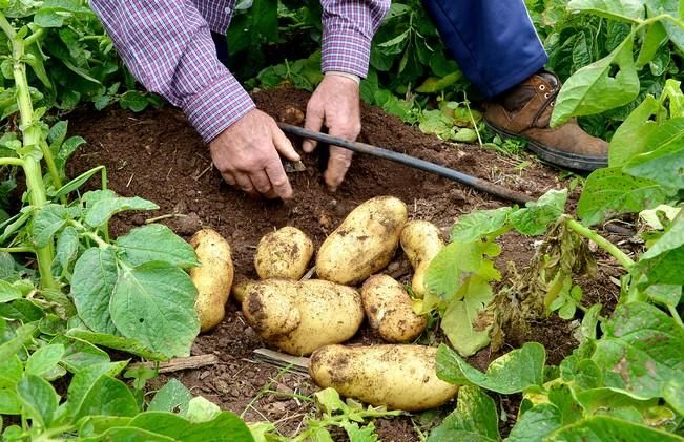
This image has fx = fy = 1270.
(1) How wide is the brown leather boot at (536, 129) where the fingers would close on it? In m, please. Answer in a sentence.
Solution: The brown leather boot at (536, 129) has a width of 0.12 m.
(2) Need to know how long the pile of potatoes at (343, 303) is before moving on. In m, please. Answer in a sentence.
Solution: The true length of the pile of potatoes at (343, 303), not its pixel size, is 0.39 m.
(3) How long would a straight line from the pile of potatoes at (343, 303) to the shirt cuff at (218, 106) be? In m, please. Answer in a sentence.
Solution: The direct distance between the pile of potatoes at (343, 303) and the shirt cuff at (218, 106) works out to 0.40 m.
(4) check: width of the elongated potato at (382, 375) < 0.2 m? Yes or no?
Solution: yes
